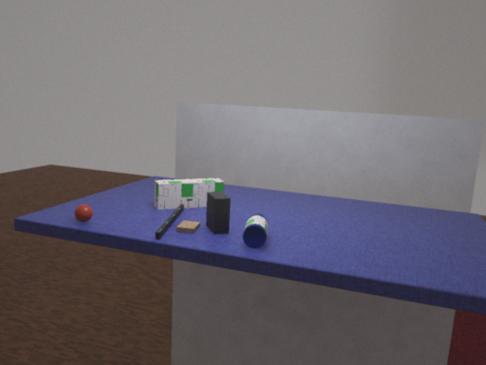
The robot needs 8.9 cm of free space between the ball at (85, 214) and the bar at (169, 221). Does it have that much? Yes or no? Yes
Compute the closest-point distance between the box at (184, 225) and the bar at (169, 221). 2.1 cm
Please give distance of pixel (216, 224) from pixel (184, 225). 7.0 cm
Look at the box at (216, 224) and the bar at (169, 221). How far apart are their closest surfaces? 7.6 cm
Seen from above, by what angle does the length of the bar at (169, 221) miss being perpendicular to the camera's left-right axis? 4 degrees
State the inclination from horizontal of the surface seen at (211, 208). 90 degrees
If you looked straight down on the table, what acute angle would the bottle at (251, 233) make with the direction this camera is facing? 5 degrees
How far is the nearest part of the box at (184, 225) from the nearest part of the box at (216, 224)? 1.6 cm
